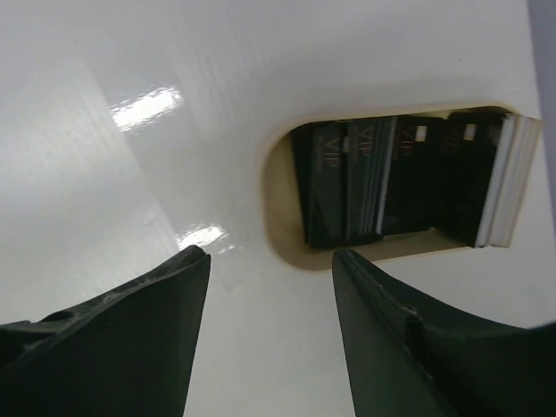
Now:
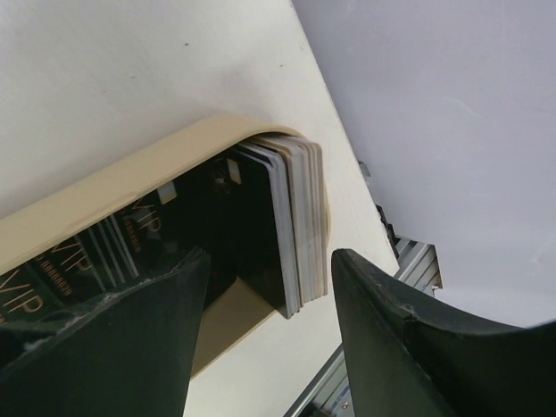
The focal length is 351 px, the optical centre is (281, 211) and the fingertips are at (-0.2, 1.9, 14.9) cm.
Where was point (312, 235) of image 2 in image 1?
[513, 192]
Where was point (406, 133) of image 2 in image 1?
out of view
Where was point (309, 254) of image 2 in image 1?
[506, 205]
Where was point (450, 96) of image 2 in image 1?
out of view
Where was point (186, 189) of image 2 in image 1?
[430, 141]
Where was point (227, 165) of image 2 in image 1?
[464, 130]
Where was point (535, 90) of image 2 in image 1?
out of view
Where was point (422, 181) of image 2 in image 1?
out of view
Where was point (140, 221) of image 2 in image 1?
[402, 142]
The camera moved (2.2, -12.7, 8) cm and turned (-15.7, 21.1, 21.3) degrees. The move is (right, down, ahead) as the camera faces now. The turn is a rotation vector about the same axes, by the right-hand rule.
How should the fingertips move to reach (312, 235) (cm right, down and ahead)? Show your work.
Same point in image 1: (513, 192)
Lens distortion: small
With the camera's turn undone = (513, 192) rotated by (15.7, -21.1, -21.3) degrees = (333, 47)
Disparity in y = 47 - 235 = -188 px
Pixels from centre = 47 - 211 = -164 px
Depth = (focal length * move down - pixels from centre * move ahead) / disparity = (351 * (-12.7) - (-164) * 8) / (-188) = (-4457.7 - (-1312)) / (-188) = -3145.7 / (-188) = 16.7 cm
Right of the camera = (x - centre x) * depth / focal length = (312 - 281) * 16.7 / 351 = 1.5 cm
Down from the camera = (y - centre y) * depth / focal length = (235 - 211) * 16.7 / 351 = 1.1 cm
Offset = (right, down, depth) - fingertips = (1.5, 1.1, 16.7) - (-0.2, 1.9, 14.9) = (1.7, -0.8, 1.8) cm
Would the fingertips close on that exact spot? no
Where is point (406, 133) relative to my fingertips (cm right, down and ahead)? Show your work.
Same point in image 1: out of view, so can't triangulate
Depth ≈ 27.8 cm
Right of the camera = (x - centre x) * depth / focal length = (406 - 281) * 27.8 / 351 = 9.9 cm
Down from the camera = (y - centre y) * depth / focal length = (133 - 211) * 27.8 / 351 = -6.2 cm
Offset = (right, down, depth) - fingertips = (9.9, -6.2, 27.8) - (-0.2, 1.9, 14.9) = (10.1, -8.1, 12.9) cm
Would the fingertips close on that exact spot? no
